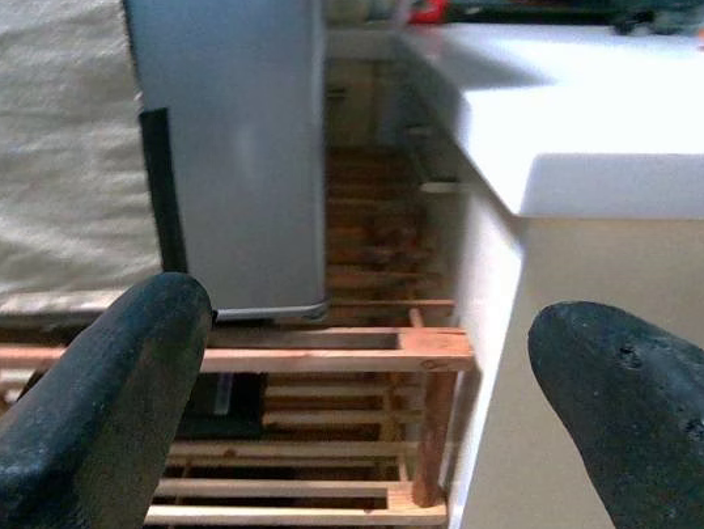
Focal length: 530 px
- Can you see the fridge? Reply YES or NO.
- YES
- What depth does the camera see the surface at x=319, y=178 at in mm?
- 317 millimetres
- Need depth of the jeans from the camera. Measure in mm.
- not in the image
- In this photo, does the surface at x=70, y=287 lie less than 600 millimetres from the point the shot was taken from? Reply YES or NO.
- YES
